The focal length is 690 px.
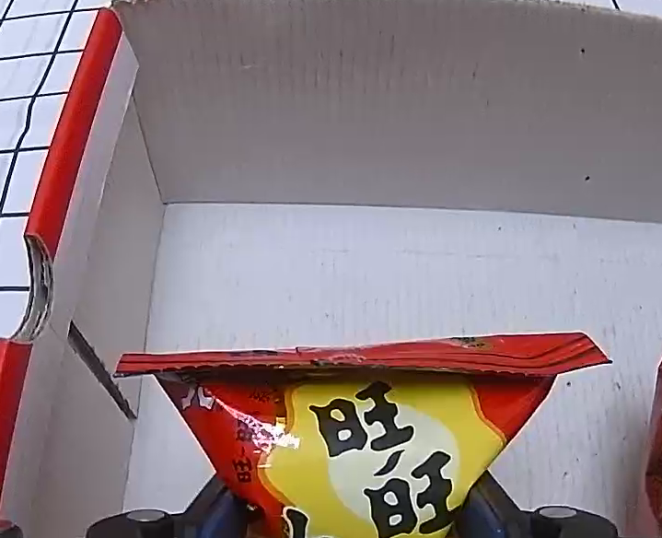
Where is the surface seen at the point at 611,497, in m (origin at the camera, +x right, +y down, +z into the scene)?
(0.105, 0.084, 0.232)

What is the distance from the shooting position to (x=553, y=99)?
240 mm

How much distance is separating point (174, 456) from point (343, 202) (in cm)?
12.7

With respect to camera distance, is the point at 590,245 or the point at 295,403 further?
the point at 590,245

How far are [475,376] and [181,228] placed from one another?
18.0 centimetres

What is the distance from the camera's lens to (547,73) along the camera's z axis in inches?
9.08

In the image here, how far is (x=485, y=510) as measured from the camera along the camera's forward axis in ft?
0.395

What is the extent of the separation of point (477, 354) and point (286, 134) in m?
0.149

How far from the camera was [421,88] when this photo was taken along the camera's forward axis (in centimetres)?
24.0

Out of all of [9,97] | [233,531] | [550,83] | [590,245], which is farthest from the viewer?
[9,97]

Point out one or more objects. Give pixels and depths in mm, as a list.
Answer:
- red-and-yellow snack bag [358,440]: 132 mm
- white box [448,117]: 251 mm

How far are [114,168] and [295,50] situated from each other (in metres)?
0.072

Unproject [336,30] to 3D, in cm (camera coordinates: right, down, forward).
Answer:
(0.1, -7.9, 22.0)

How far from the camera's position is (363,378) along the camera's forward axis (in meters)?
0.139

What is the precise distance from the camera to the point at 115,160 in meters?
0.221

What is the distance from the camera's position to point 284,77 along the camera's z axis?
0.237 metres

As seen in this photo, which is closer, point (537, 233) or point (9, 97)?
point (537, 233)

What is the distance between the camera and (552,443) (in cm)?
24.3
